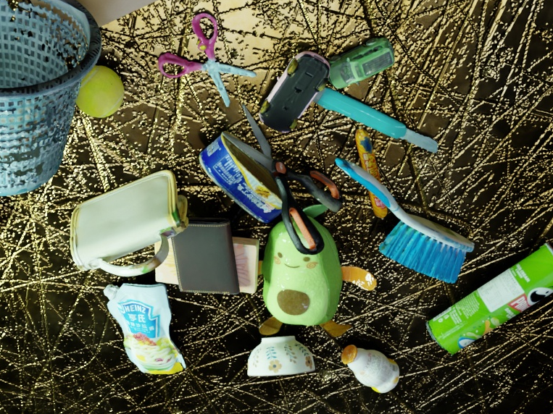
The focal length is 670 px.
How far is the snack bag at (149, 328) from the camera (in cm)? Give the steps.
Opposite edges: (133, 284), (156, 374)
Real size across the line of sight: about 15.2 cm
Size in the image = sqrt((156 - 133)^2 + (374 - 284)^2) = 93 px
Distance from the camera = focal length * real size / size in the image = 670 * 15.2 / 93 = 109.5 cm
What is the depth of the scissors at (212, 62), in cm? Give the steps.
Opposite edges: (191, 19), (255, 75)
Real size across the line of sight: about 11.0 cm
Size in the image = sqrt((255 - 191)^2 + (75 - 19)^2) = 85 px
Distance from the camera = focal length * real size / size in the image = 670 * 11.0 / 85 = 86.7 cm
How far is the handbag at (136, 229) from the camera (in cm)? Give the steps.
Opposite edges: (70, 222), (188, 222)
Real size across the line of sight: about 16.1 cm
Size in the image = 188 - 70 = 118 px
Distance from the camera = focal length * real size / size in the image = 670 * 16.1 / 118 = 91.4 cm
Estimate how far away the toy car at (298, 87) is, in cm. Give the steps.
Opposite edges: (320, 55), (269, 127)
Real size across the line of sight: about 11.7 cm
Size in the image = sqrt((320 - 269)^2 + (127 - 55)^2) = 88 px
Distance from the camera = focal length * real size / size in the image = 670 * 11.7 / 88 = 89.1 cm
